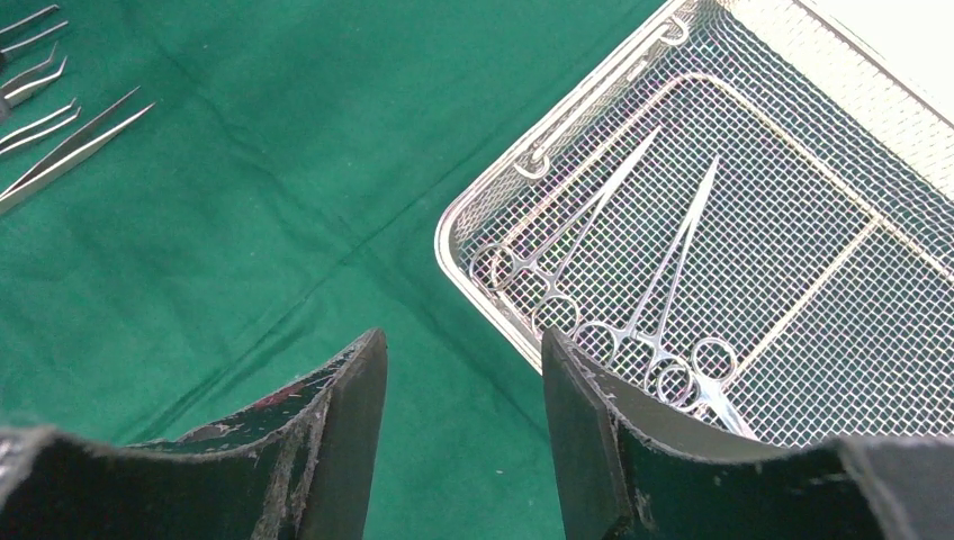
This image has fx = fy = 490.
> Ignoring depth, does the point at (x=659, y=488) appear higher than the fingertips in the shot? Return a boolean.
false
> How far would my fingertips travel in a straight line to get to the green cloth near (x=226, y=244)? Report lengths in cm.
22.8 centimetres
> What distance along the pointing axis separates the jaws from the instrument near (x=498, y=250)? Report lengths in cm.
12.7 centimetres
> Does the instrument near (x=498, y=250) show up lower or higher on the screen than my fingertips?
higher
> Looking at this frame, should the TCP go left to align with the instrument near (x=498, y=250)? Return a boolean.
false
